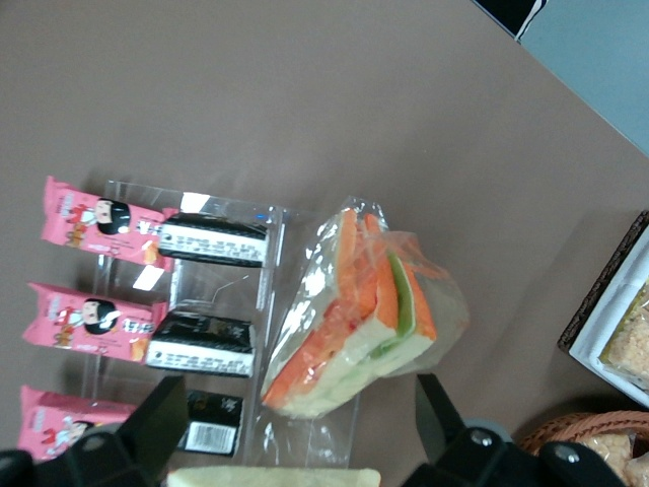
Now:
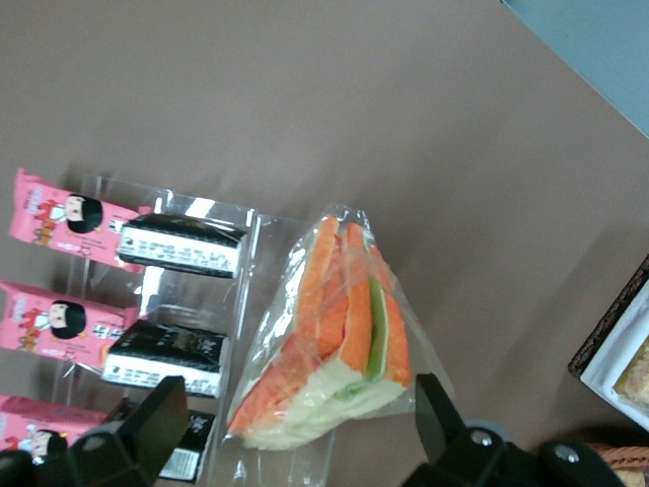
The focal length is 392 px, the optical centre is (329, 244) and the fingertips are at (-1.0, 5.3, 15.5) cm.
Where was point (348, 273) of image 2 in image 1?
[372, 254]
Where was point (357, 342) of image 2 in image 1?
[388, 307]
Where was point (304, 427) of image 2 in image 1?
[337, 390]
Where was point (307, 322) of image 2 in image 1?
[347, 289]
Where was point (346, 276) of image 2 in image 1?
[370, 256]
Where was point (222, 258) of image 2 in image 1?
[252, 249]
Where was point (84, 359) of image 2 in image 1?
[116, 353]
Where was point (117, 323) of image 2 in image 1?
[145, 317]
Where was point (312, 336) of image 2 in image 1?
[353, 300]
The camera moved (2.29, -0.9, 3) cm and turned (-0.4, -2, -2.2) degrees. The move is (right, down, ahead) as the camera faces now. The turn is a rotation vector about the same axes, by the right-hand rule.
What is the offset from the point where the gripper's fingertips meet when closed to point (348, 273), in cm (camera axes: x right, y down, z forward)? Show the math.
Match in image 1: (372, 254)
Lens distortion: small
With the camera's turn undone = (372, 254) rotated by (0.4, 2, 2.2) degrees = (386, 253)
Parallax in x = 386 - 348 = 38 px
Pixels from centre = 386 - 329 = 57 px
Depth = (focal length * move right - pixels from centre * move ahead) / parallax = (392 * 2.29 - 57 * 3) / 38 = (897.68 - 171) / 38 = 726.68 / 38 = 19.1 cm
Right of the camera = (x - centre x) * depth / focal length = (348 - 329) * 19.1 / 392 = 0.9 cm
Down from the camera = (y - centre y) * depth / focal length = (273 - 244) * 19.1 / 392 = 1.4 cm
Offset = (right, down, depth) - fingertips = (0.9, 1.4, 19.1) - (-1.0, 5.3, 15.5) = (1.9, -3.9, 3.6) cm
Would the fingertips close on that exact spot? no
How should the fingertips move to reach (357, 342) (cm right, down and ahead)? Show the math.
Match in image 1: (388, 307)
Lens distortion: small
With the camera's turn undone = (388, 307) rotated by (0.4, 2, 2.2) degrees = (400, 307)
Parallax in x = 400 - 357 = 43 px
Pixels from centre = 400 - 329 = 71 px
Depth = (focal length * move right - pixels from centre * move ahead) / parallax = (392 * 2.29 - 71 * 3) / 43 = (897.68 - 213) / 43 = 684.68 / 43 = 15.9 cm
Right of the camera = (x - centre x) * depth / focal length = (357 - 329) * 15.9 / 392 = 1.1 cm
Down from the camera = (y - centre y) * depth / focal length = (342 - 244) * 15.9 / 392 = 4.0 cm
Offset = (right, down, depth) - fingertips = (1.1, 4.0, 15.9) - (-1.0, 5.3, 15.5) = (2.1, -1.3, 0.4) cm
Would the fingertips close on that exact spot? maybe
